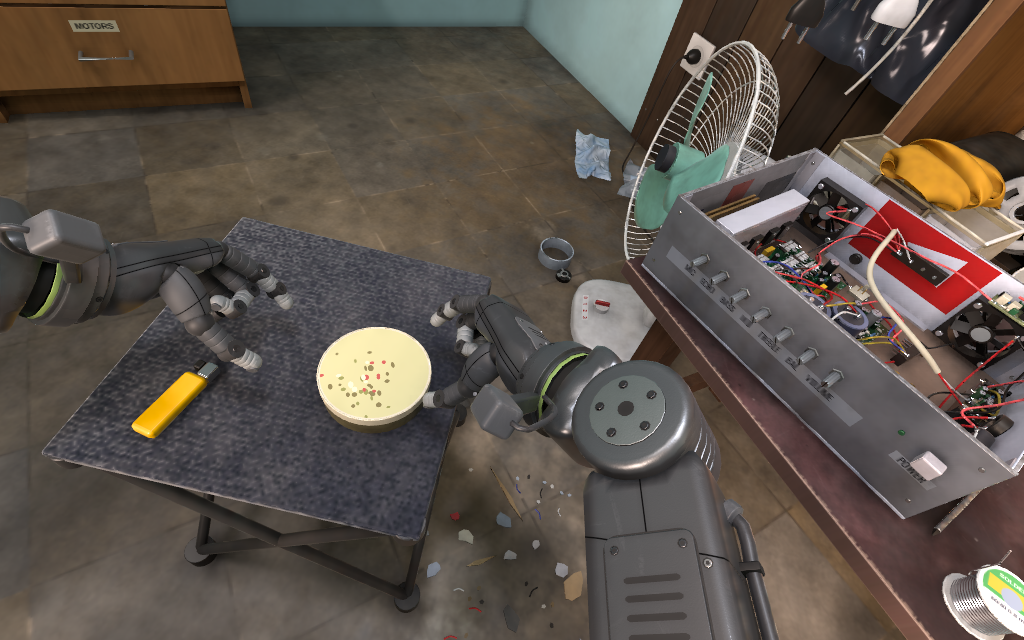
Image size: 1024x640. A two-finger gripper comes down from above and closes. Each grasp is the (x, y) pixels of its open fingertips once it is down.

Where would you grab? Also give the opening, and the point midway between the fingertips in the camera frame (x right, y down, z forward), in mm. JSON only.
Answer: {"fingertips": [[158, 390], [202, 409]], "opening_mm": 43, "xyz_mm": [-282, 68, 410]}

